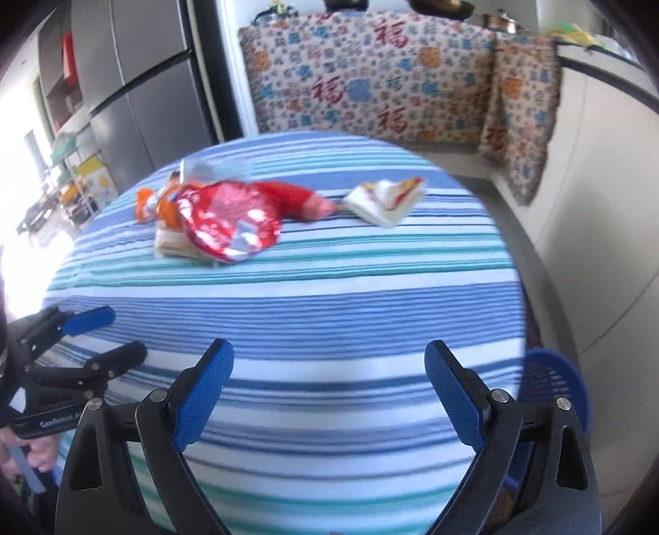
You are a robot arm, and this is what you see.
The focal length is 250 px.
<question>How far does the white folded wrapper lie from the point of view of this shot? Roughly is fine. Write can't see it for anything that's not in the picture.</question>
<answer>24 centimeters</answer>
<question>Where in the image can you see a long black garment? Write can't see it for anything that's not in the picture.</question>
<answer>can't see it</answer>
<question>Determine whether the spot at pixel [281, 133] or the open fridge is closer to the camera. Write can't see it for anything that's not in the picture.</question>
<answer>can't see it</answer>
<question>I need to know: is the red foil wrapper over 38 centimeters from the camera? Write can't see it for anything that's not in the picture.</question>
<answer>No</answer>
